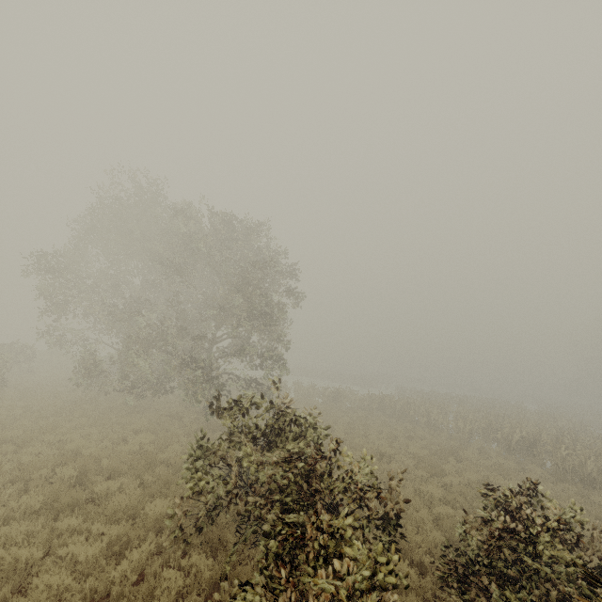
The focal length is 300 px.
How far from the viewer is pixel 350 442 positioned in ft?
50.2

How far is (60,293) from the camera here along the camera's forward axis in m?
19.0

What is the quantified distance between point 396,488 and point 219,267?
44.7 feet

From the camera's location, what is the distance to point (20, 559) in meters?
5.27

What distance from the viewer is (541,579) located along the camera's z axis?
441 centimetres

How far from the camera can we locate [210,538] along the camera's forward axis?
6.52 metres

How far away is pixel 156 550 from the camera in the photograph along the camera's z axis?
6621 mm

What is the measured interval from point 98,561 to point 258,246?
47.4 ft

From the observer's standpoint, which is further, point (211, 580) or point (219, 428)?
point (219, 428)

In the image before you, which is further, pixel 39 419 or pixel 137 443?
pixel 39 419

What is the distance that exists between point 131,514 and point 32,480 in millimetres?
3440

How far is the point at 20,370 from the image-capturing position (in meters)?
25.2

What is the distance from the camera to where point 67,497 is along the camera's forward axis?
7297 mm

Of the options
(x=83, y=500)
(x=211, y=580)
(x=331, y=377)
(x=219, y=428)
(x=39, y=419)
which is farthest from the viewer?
(x=331, y=377)

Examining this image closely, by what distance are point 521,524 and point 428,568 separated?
2.78 metres

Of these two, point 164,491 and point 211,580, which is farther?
point 164,491

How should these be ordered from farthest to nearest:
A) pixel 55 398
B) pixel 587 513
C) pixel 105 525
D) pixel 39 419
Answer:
pixel 55 398
pixel 39 419
pixel 587 513
pixel 105 525

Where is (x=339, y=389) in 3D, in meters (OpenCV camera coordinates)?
(3.58, 8.35, 28.27)

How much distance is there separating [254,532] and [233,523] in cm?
294

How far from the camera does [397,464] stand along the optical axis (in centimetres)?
1312

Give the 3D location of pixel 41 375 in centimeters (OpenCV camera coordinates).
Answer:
(-2143, 618, 2489)

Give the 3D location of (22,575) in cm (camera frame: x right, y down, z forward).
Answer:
(-490, 482, 529)

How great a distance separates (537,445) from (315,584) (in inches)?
737
